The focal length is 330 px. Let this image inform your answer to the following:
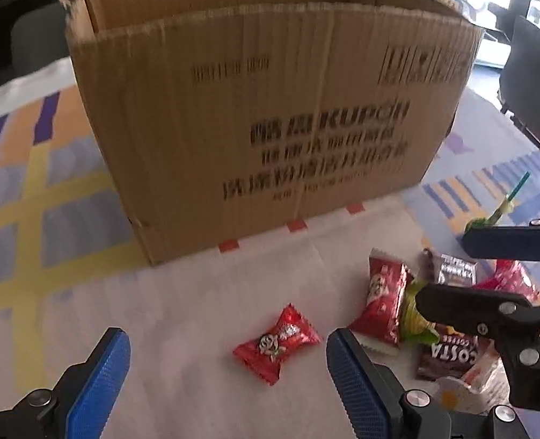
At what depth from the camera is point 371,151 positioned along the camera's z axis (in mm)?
199

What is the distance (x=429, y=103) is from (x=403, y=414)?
0.181 metres

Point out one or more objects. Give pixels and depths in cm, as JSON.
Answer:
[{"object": "open cardboard box", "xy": [275, 118], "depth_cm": 15.0}, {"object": "small red candy", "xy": [278, 342], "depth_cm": 16.3}]

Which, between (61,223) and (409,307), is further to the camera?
(61,223)

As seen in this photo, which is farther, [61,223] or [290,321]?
[61,223]

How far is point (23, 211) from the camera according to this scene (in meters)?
0.229

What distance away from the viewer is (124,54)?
0.096 m

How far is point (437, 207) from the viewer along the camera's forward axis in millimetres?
253

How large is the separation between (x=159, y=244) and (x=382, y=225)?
0.157 metres

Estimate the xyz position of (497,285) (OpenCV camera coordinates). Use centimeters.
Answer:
(15.4, 3.9, 17.9)

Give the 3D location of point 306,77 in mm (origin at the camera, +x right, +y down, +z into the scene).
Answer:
(17, -63, 137)

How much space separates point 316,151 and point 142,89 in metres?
0.101

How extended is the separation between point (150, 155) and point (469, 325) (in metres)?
0.150

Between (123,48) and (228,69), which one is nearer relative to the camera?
(123,48)

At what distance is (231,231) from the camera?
0.678ft

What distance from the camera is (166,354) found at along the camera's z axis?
0.547 feet

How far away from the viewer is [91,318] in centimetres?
17.6

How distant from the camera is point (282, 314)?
18.0 cm
